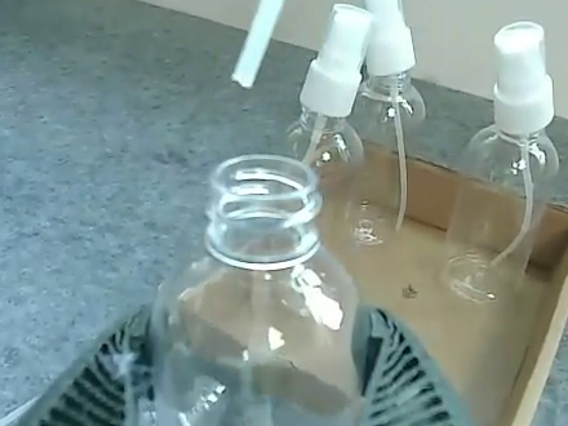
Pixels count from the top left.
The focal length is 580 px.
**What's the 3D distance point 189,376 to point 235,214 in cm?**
3.2 cm

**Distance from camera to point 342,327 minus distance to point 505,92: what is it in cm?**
-12.0 cm

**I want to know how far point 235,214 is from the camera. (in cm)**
10.8 cm

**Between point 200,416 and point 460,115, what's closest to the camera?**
point 200,416

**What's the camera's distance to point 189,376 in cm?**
11.1 cm

